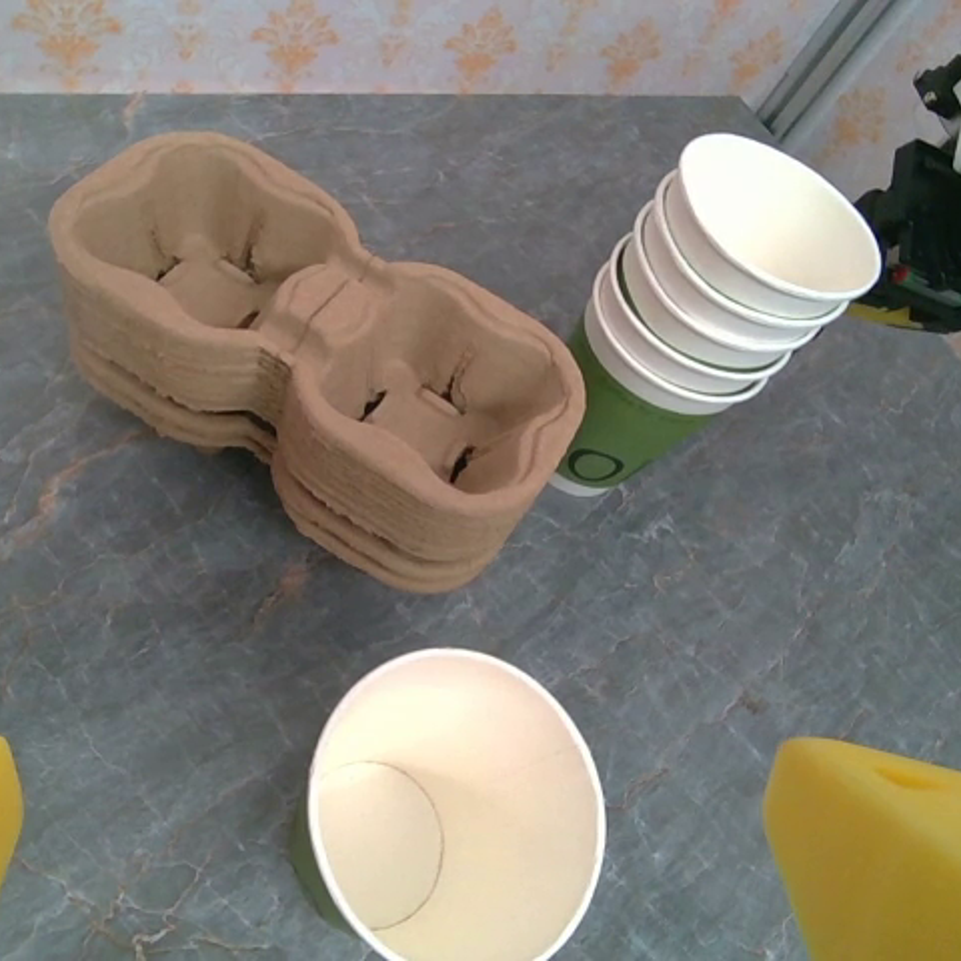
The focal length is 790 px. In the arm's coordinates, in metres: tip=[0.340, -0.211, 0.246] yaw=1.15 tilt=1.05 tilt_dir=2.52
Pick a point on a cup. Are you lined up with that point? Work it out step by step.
Cup: pixel (451, 829)
Where the gripper would land if lowered vertically: (197, 911)
Offset right in the picture ≈ 0.091 m
Offset up in the picture ≈ 0.029 m
Picture right, in the arm's axes = (cos(yaw), sin(yaw)) = (cos(1.15), sin(1.15)) = (0.408, 0.913)
Picture up, in the arm's axes = (-sin(yaw), cos(yaw)) = (-0.913, 0.408)
Move = offset right × picture right + offset up × picture up = 0.091 × (0.408, 0.913) + 0.029 × (-0.913, 0.408) = (0.011, 0.095) m
Target = tip + move = (0.340, -0.211) + (0.011, 0.095) = (0.351, -0.116) m
Length of the move = √(0.011² + 0.095²) = 0.096 m
Lined up (within 0.02 m)? 0.096 ≥ 0.02, so no
